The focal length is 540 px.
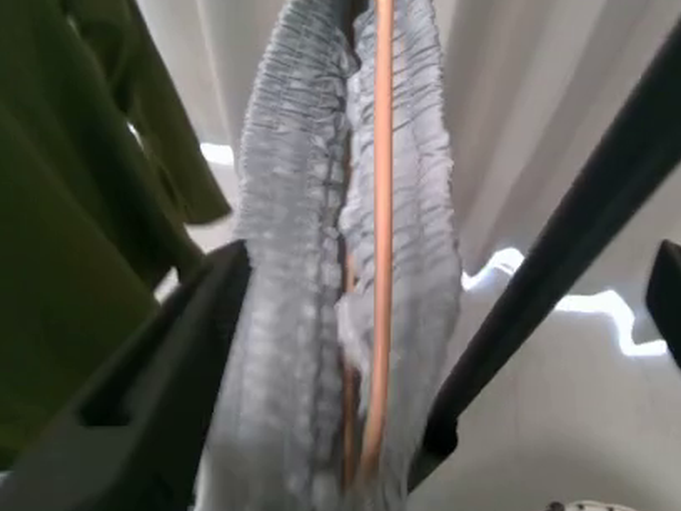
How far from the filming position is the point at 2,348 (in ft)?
1.447

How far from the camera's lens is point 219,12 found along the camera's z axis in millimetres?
1010

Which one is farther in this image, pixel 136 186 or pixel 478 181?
pixel 478 181

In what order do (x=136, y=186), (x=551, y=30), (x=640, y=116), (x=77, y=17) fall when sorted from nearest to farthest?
(x=640, y=116) → (x=77, y=17) → (x=136, y=186) → (x=551, y=30)

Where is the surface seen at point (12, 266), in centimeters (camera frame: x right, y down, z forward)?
(-23.9, 0.8, 42.8)

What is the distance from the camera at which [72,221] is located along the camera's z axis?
46.8cm

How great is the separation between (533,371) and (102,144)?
100.4 cm

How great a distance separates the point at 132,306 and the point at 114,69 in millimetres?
222

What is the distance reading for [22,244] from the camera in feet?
1.415

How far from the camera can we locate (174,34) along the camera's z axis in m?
1.148

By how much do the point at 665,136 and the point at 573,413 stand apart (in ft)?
3.652

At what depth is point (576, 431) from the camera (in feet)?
3.610

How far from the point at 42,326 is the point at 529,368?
999mm

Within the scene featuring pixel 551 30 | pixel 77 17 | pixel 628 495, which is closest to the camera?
pixel 77 17

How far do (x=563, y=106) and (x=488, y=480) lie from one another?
73.2 centimetres

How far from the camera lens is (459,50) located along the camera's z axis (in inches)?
34.77

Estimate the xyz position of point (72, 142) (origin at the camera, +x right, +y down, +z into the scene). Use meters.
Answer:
(-0.215, -0.091, 0.470)

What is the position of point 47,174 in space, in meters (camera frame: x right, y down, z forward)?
(-0.219, -0.061, 0.440)

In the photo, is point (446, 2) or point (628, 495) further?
point (628, 495)

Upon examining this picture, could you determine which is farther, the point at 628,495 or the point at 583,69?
the point at 628,495

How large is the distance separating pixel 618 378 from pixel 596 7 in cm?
83.5

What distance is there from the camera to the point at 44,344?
47.7 centimetres

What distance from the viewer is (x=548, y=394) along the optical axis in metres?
1.158
